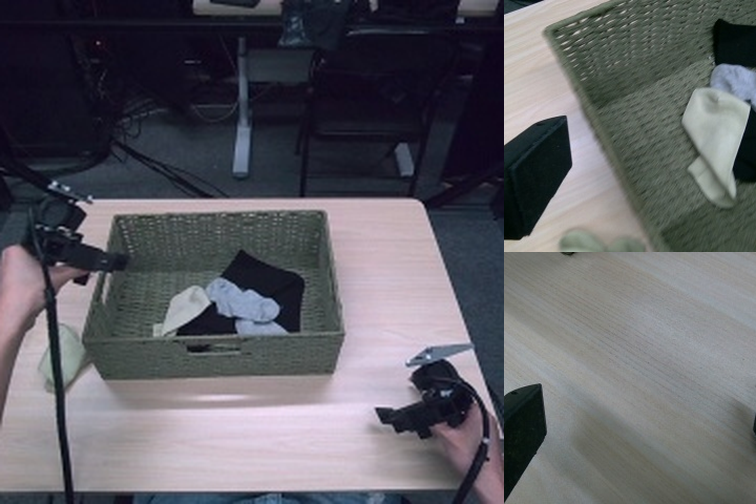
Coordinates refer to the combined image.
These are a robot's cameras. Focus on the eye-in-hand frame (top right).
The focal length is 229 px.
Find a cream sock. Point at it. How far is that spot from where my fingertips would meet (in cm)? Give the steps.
Where the fingertips would meet: pixel (677, 130), depth ≈ 11.2 cm
Cream sock: pixel (715, 126), depth ≈ 28.2 cm
Ahead = object depth - fingertip depth = 28.2 - 11.2 = 17.0 cm
Right of the fingertips ≈ 6.2 cm
Down from the fingertips ≈ -0.2 cm
Straight-line distance = sqrt(ahead^2 + right^2 + down^2) = sqrt(17.0^2 + 6.2^2 + (-0.2)^2) = 18.1 cm
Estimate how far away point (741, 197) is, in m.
0.28
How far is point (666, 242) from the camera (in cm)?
26.1
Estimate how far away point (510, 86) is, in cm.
31.6
